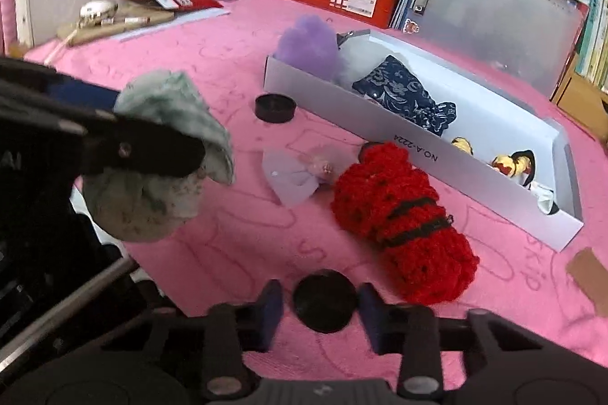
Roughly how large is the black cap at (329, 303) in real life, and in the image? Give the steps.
Physical size ≈ 2.9 cm
Edges: (295, 285), (352, 315)
Size in the image = sqrt((352 - 295)^2 + (315 - 285)^2) = 64 px
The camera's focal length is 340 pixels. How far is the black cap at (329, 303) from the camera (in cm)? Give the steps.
Distance = focal length * physical size / size in the image = 340 * 2.9 / 64 = 15.4 cm
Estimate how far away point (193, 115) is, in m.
0.11
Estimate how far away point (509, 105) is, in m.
0.38
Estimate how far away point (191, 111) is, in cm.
11.2
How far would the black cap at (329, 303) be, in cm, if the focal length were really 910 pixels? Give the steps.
Distance = focal length * physical size / size in the image = 910 * 2.9 / 64 = 41.2 cm
